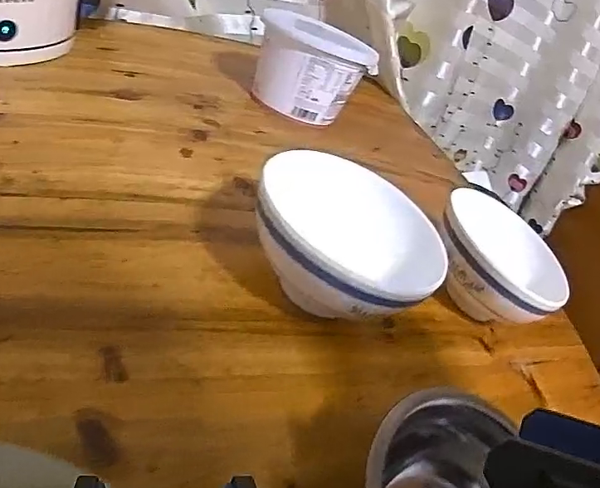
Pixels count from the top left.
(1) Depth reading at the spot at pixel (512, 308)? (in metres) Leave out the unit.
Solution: 0.320
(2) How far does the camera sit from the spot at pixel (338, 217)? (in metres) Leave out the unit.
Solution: 0.307
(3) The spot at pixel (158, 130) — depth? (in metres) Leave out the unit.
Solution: 0.382
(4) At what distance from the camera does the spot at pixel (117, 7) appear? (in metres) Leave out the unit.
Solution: 0.557
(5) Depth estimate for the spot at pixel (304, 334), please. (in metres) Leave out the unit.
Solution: 0.277
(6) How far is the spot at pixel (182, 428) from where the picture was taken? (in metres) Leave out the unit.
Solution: 0.203
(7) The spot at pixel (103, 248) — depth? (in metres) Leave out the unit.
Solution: 0.262
